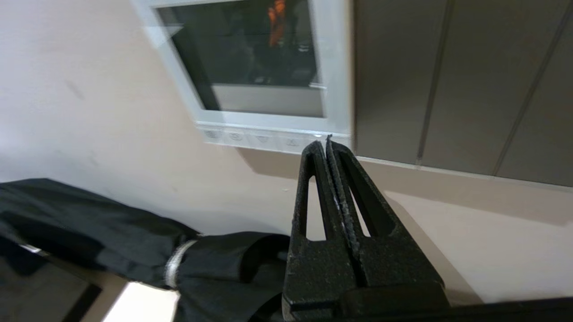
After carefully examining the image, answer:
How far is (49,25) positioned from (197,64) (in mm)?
112

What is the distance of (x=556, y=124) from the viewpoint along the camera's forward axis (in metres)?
0.091

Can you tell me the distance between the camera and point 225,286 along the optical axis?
225mm

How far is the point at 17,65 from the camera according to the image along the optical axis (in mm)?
209

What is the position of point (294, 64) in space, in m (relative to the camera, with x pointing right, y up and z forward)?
(0.003, 0.037, 0.110)

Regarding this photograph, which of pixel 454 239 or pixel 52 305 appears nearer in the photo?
pixel 454 239

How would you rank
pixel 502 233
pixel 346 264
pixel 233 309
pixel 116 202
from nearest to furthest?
1. pixel 346 264
2. pixel 502 233
3. pixel 233 309
4. pixel 116 202

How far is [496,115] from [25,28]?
253mm

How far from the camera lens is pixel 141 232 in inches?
11.19

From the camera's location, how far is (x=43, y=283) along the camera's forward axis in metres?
0.257

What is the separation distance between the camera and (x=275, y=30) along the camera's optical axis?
0.102 m

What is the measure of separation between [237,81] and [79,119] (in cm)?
18.6

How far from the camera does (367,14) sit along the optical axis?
88 millimetres

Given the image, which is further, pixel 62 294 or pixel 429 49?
pixel 62 294

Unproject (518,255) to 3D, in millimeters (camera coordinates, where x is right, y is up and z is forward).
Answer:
(139, -57, 168)

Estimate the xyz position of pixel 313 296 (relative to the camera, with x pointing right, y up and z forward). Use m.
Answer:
(0.006, -0.032, 0.067)

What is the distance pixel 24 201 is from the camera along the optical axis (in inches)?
13.04

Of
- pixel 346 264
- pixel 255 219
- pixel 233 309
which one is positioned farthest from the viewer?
pixel 255 219

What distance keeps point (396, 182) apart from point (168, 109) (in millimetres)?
148

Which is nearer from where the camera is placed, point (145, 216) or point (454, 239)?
point (454, 239)

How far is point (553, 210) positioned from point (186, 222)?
307mm

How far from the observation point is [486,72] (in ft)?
0.287

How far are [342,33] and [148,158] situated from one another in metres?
0.207
